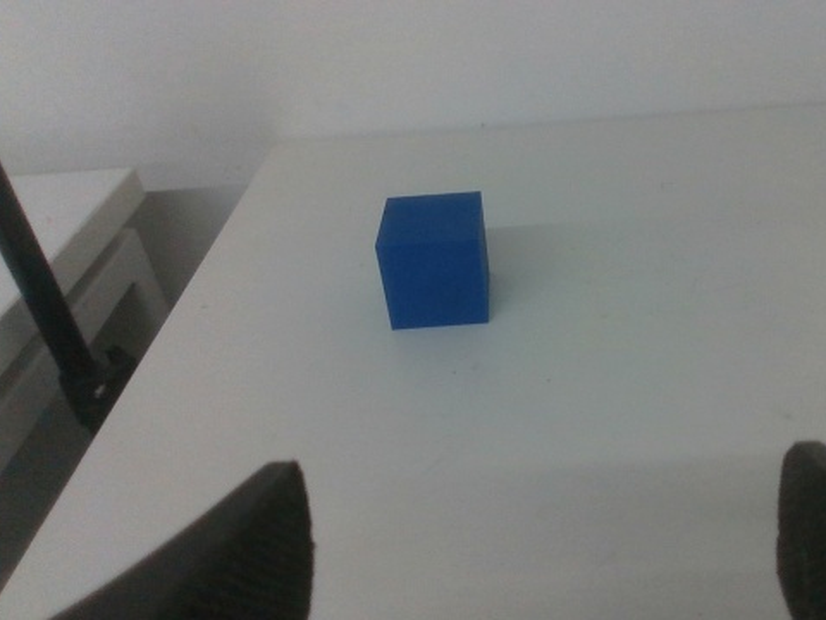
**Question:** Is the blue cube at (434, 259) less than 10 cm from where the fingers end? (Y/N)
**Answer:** N.

